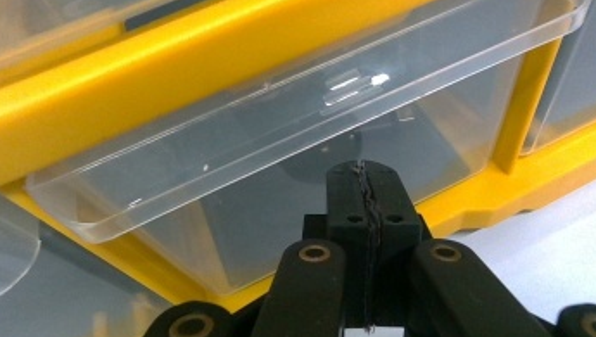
What depth does the camera see the point at (x=235, y=220) at?
A) 4.0 inches
B) 8.1 inches
Answer:
A
Taking depth into account, what's the distance between the point at (x=439, y=305) and the point at (x=399, y=318)?
A) 1.9 inches
B) 0.9 inches
C) 4.0 inches
Answer:
B
What's the range from the camera to the point at (x=399, y=318)?
A) 3.2 inches
B) 5.5 inches
Answer:
A
How far is the point at (x=439, y=305) from me, looking through this camera?
A) 5.0 inches
B) 2.4 inches
Answer:
B
The point at (x=90, y=279) vs the point at (x=246, y=142): is the first one farther from the camera?
A) Yes
B) No
Answer:
A
Need depth of the point at (x=512, y=104) from the camera.
A) 4.4 inches
B) 2.1 inches
Answer:
A
